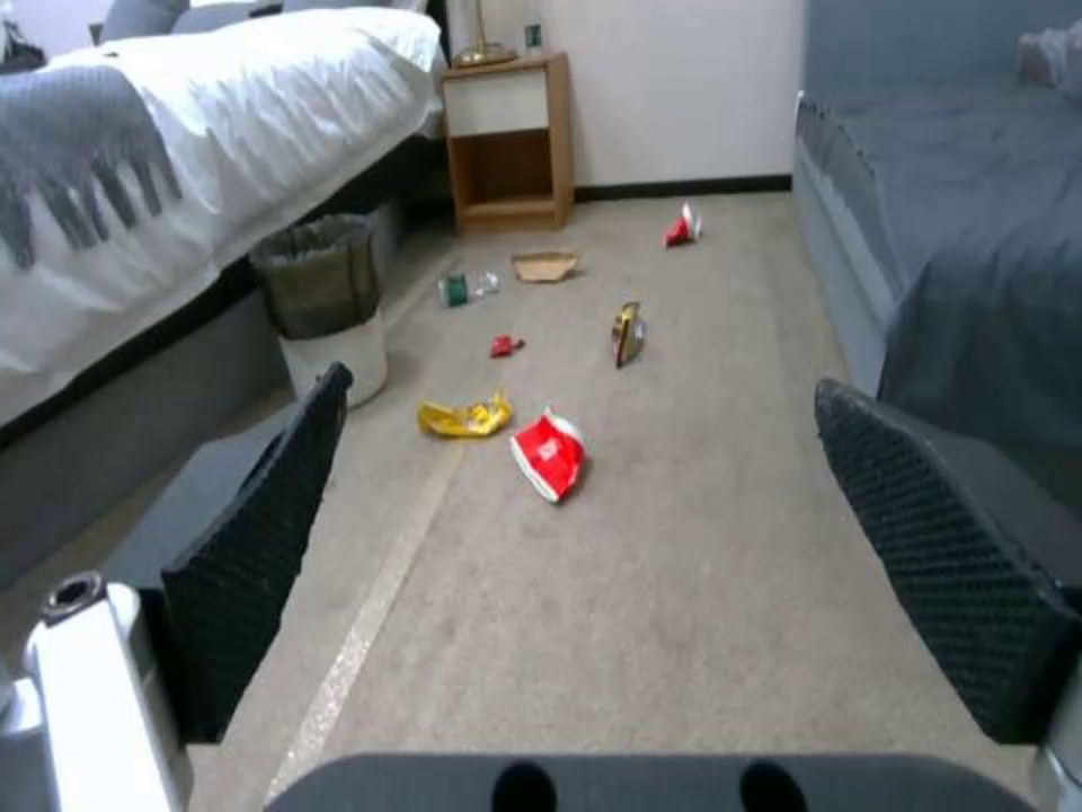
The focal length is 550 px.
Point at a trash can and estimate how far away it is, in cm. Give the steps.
Pixel: (321, 289)
Endpoints: (278, 331), (378, 298)
Size in pixels = sqrt((378 - 278)**2 + (331 - 298)**2) = 105 px
Actual size ~ 19.5 cm
Depth = focal length * actual size / size in pixels = 550 * 19.5 / 105 = 102.1 cm
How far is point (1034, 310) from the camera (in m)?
0.61
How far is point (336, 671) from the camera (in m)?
0.67
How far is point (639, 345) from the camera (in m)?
1.23
